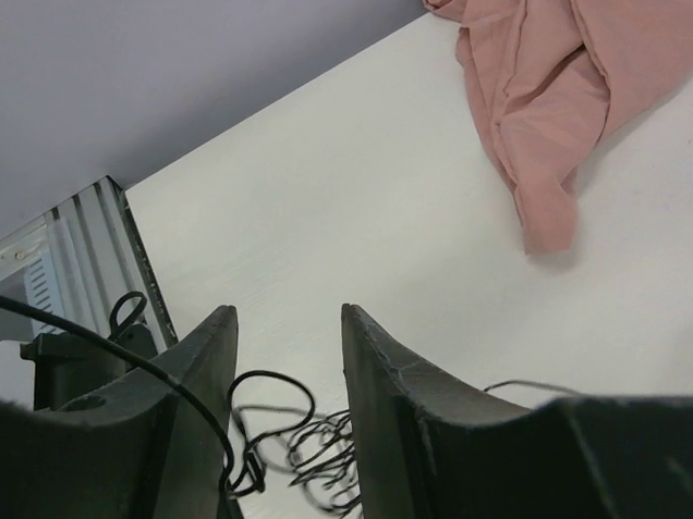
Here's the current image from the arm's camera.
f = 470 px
1. From the wrist camera view, how far is the pink cloth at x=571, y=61 from the fingertips? Roughly is fine. Write numbers in words.
four hundred twenty millimetres
